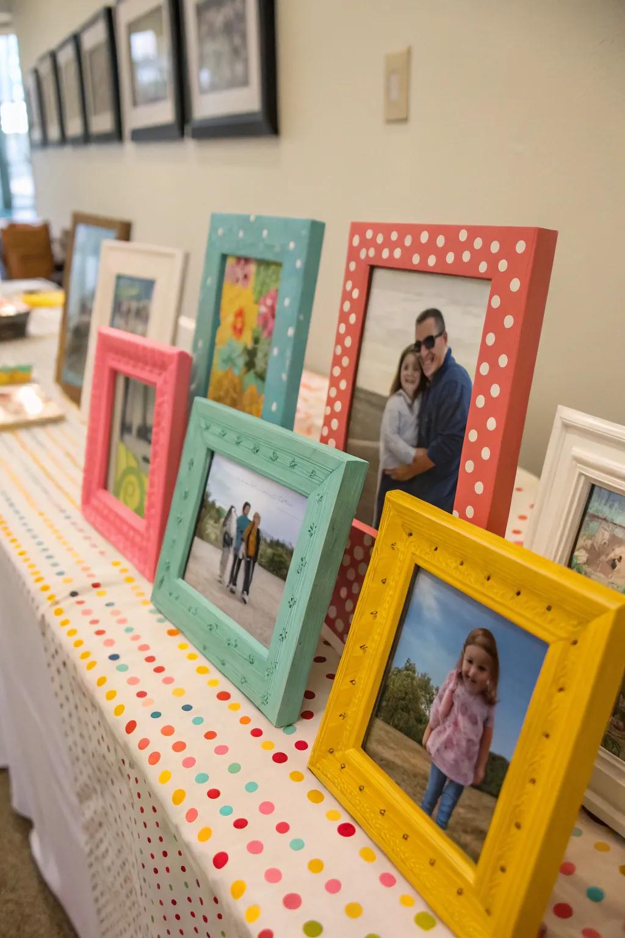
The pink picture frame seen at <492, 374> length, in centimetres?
Approx. 32.1 cm.
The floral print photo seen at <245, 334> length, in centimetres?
Approx. 15.2 cm.
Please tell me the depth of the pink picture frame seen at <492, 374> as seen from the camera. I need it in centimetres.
Approx. 65.1 cm.
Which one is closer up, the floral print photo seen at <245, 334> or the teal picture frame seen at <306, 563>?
The teal picture frame.
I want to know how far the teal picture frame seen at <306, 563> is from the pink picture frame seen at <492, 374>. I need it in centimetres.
Approx. 20.2 cm.
